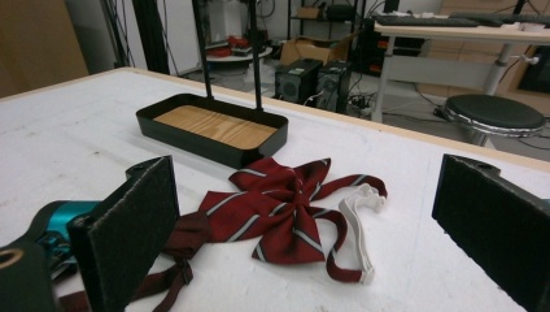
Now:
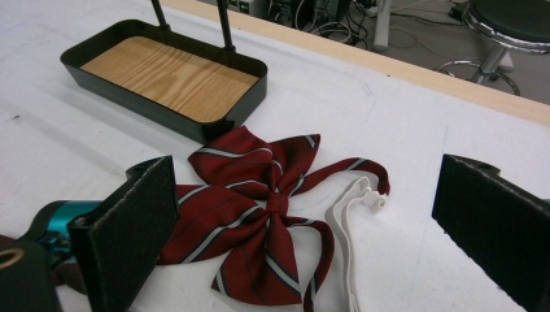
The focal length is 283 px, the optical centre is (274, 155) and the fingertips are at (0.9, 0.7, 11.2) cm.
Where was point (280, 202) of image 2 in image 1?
[303, 200]
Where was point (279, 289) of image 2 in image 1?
[307, 250]
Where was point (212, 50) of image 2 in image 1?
[245, 111]
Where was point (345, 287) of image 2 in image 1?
[359, 253]
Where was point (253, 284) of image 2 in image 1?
[287, 249]
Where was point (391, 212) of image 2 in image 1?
[390, 212]
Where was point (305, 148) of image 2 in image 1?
[320, 166]
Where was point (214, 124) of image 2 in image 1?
[251, 150]
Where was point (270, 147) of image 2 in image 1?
[292, 169]
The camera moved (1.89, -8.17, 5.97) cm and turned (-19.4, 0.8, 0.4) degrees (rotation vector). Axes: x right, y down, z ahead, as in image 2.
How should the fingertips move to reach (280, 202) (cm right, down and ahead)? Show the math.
Same point in image 1: (303, 200)
Lens distortion: small
Corrected for the turn = (303, 200) rotated by (19.4, -0.8, -0.4) degrees = (299, 103)
Disparity in y = 103 − 202 = -99 px
Pixels from centre = 103 − 155 = -52 px
Depth = (focal length × move down − pixels from centre × move ahead) / disparity = (283 × (-8.17) − (-52) × 5.97) / (-99) = (-2312.11 − (-310.44)) / (-99) = -2001.67 / (-99) = 20.2 cm
Right of the camera = (x − centre x) × depth / focal length = (280 − 274) × 20.2 / 283 = 0.4 cm
Down from the camera = (y − centre y) × depth / focal length = (202 − 155) × 20.2 / 283 = 3.4 cm
Offset = (right, down, depth) − fingertips = (0.4, 3.4, 20.2) − (0.9, 0.7, 11.2) = (-0.5, 2.7, 9.0) cm
If I closed now, would that point be between the fingertips? no
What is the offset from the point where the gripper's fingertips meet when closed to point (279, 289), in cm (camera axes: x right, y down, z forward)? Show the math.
Same point in image 1: (307, 250)
Lens distortion: small
Corrected for the turn = (307, 250) rotated by (19.4, -0.8, -0.4) degrees = (302, 151)
Disparity in y = 151 − 289 = -138 px
Pixels from centre = 151 − 155 = -4 px
Depth = (focal length × move down − pixels from centre × move ahead) / disparity = (283 × (-8.17) − (-4) × 5.97) / (-138) = (-2312.11 − (-23.88)) / (-138) = -2288.23 / (-138) = 16.6 cm
Right of the camera = (x − centre x) × depth / focal length = (279 − 274) × 16.6 / 283 = 0.3 cm
Down from the camera = (y − centre y) × depth / focal length = (289 − 155) × 16.6 / 283 = 7.9 cm
Offset = (right, down, depth) − fingertips = (0.3, 7.9, 16.6) − (0.9, 0.7, 11.2) = (-0.6, 7.2, 5.4) cm
If I closed now, would that point be between the fingertips? no
